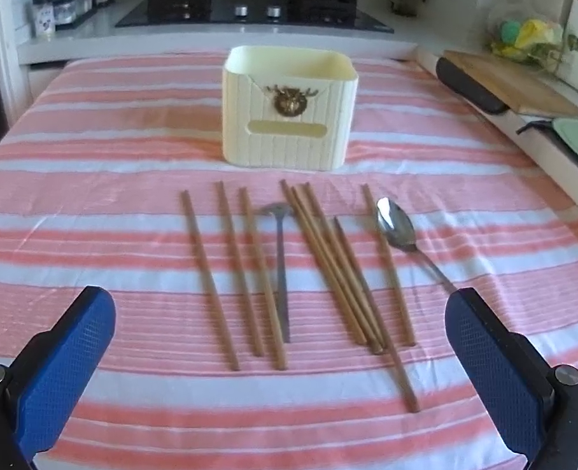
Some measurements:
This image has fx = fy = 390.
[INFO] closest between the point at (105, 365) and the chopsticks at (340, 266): The point at (105, 365).
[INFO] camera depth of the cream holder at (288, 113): 44.3 cm.
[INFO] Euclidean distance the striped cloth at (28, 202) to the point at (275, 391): 35.8 cm.
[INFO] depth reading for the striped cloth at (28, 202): 39.9 cm.
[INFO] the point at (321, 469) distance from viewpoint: 23.1 cm.
